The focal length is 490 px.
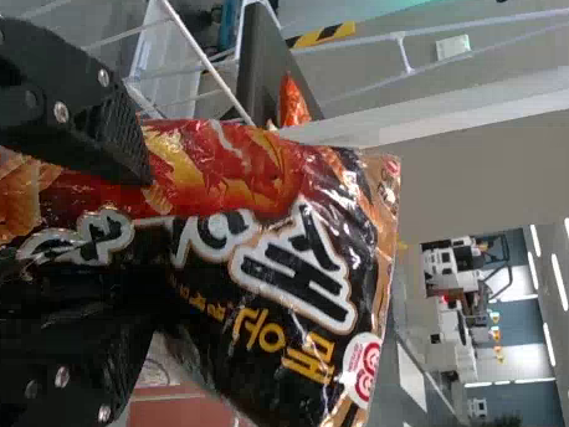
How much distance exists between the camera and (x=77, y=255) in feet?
0.543

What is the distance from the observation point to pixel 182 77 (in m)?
2.111

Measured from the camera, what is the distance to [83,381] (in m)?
0.131

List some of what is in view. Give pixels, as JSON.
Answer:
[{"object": "bag", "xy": [282, 269]}]

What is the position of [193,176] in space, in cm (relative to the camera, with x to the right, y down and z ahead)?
(-2.9, -1.2, 16.3)

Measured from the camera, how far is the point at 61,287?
0.164 m

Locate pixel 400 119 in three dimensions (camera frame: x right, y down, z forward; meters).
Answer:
(0.060, -0.049, 0.253)

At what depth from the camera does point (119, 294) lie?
0.536 feet

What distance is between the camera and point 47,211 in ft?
0.571

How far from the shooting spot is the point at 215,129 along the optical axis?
17.1cm

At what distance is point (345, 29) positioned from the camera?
2.095 meters
